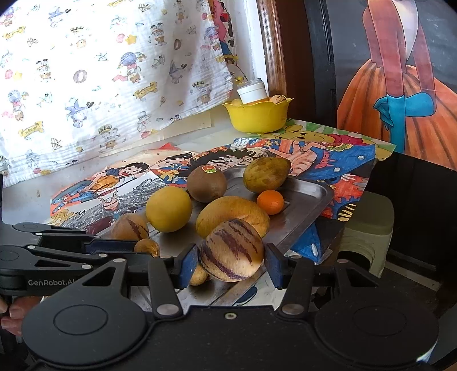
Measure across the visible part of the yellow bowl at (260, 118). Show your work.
Real size: about 17.1 cm
Edges: (230, 119), (287, 115)
Apparent size = sqrt((287 - 230)^2 + (119 - 115)^2) = 57 px
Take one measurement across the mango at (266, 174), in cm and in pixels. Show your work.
Real size: about 6.5 cm
Edges: (243, 175), (287, 174)
Apparent size = sqrt((287 - 243)^2 + (175 - 174)^2) = 44 px
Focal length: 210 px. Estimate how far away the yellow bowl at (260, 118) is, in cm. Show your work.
Distance from the camera = focal length * real size / apparent size = 210 * 17.1 / 57 = 63.0 cm
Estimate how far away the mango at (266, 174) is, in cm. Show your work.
Distance from the camera = focal length * real size / apparent size = 210 * 6.5 / 44 = 31.0 cm
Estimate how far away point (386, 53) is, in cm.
48.8
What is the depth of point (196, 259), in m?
0.124
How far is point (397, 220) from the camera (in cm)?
73.8
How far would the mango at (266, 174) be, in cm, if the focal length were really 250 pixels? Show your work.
Distance from the camera = focal length * real size / apparent size = 250 * 6.5 / 44 = 36.9 cm
